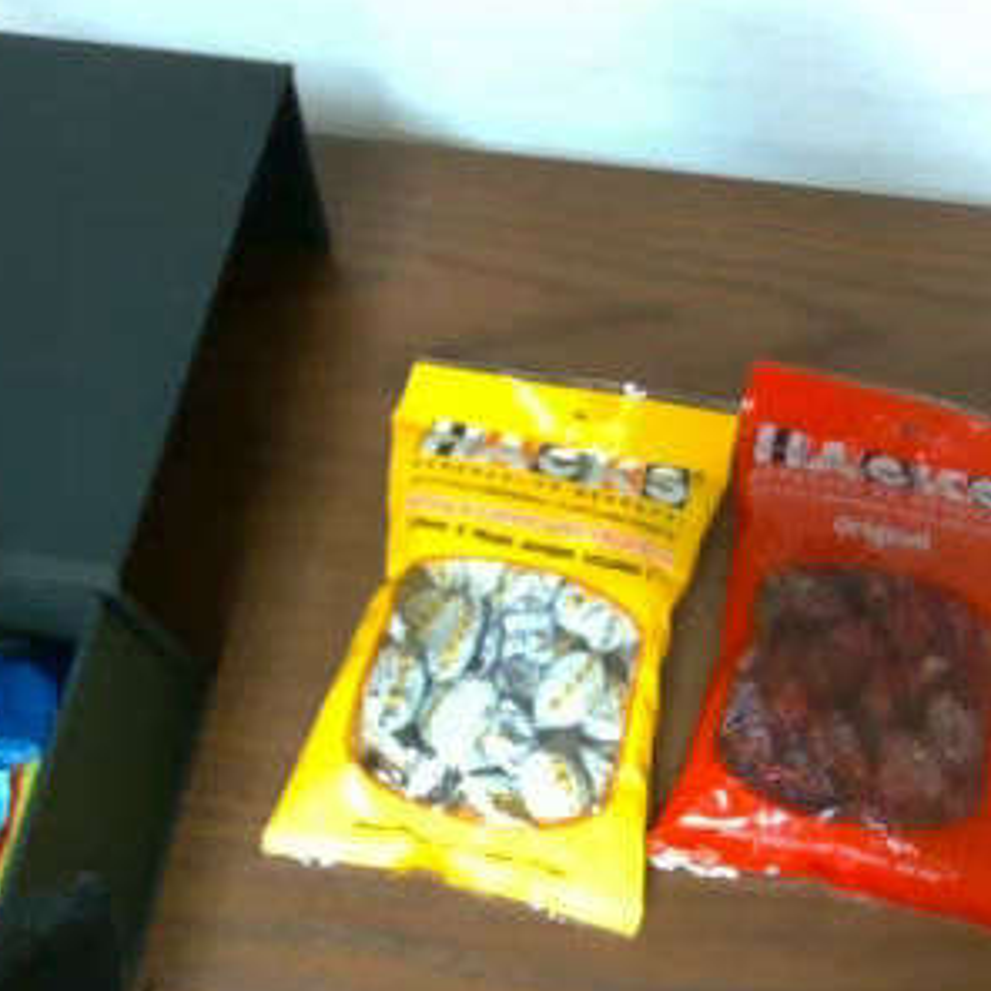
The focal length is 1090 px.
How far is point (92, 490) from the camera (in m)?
0.284
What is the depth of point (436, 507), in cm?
34.2
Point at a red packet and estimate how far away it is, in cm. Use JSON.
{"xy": [852, 785], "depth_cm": 31.8}
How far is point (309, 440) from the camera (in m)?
0.383
